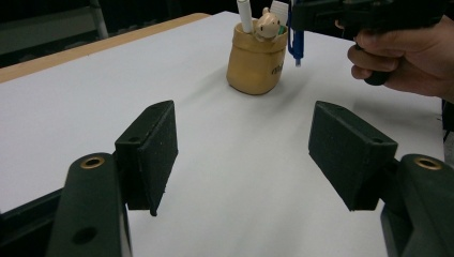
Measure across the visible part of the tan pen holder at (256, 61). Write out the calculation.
Real span ≈ 7.0 cm
Opposite edges: (230, 54), (282, 63)
Span in pixels = √((282 - 230)² + (63 - 54)²) = 53 px
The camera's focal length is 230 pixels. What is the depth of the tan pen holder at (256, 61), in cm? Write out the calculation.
Depth = focal length · real span / span in pixels = 230 · 7.0 / 53 = 30.4 cm
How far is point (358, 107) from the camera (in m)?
0.309
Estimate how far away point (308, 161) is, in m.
0.232
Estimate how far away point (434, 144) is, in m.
0.260
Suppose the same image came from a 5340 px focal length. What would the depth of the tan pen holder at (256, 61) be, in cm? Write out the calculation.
Depth = focal length · real span / span in pixels = 5340 · 7.0 / 53 = 705.3 cm
